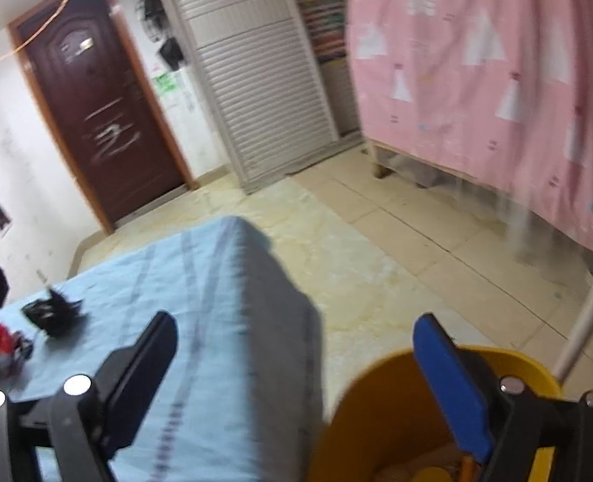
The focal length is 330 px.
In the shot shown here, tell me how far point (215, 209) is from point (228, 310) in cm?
203.2

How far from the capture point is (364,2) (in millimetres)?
1267

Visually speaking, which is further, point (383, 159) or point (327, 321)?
point (383, 159)

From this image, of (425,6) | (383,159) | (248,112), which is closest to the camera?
(425,6)

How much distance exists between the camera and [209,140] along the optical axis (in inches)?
100.13

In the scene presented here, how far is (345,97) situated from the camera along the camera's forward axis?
87.00 inches

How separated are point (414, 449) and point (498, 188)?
1.00m

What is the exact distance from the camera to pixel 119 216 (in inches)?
100.60

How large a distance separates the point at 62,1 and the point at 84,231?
1.95m

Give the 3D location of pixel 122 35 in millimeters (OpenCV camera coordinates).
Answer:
(-1305, -1528, 1878)

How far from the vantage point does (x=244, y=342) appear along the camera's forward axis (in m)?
0.22

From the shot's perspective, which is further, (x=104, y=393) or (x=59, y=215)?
(x=59, y=215)

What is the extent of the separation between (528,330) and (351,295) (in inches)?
26.45

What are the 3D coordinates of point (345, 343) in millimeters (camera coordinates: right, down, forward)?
(167, 346, 1082)

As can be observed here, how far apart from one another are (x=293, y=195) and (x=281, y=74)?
792 mm

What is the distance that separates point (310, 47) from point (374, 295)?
164.5cm

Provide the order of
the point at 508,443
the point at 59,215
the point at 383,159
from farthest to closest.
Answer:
the point at 59,215 → the point at 383,159 → the point at 508,443

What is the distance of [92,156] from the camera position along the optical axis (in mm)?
2259

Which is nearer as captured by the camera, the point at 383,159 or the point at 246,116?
the point at 383,159

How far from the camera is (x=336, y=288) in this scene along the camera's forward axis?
1300 mm

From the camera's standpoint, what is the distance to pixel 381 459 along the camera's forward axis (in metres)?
0.35

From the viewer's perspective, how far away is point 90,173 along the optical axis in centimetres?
229.8

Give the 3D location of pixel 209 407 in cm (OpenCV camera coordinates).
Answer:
(-5.4, 10.4, 18.4)
